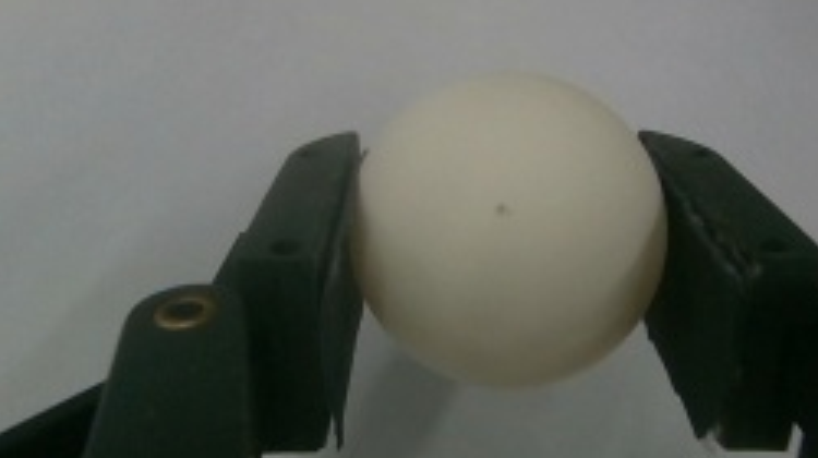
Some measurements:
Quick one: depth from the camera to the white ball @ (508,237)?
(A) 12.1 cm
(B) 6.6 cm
B
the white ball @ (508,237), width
3.2 cm
